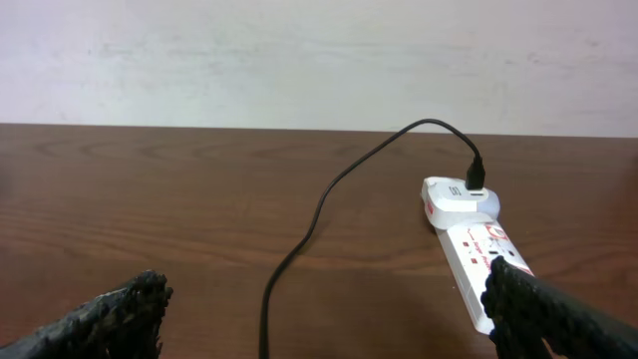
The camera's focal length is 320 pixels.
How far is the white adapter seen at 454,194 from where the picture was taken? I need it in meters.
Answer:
0.33 meters.
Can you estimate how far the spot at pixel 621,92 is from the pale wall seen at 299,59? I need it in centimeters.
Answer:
56 centimeters.
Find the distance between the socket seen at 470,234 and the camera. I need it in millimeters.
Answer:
322 millimeters.
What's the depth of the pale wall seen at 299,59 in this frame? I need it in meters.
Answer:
0.56 meters.
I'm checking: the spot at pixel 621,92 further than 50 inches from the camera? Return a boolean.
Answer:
False
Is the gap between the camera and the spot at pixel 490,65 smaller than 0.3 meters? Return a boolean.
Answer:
False
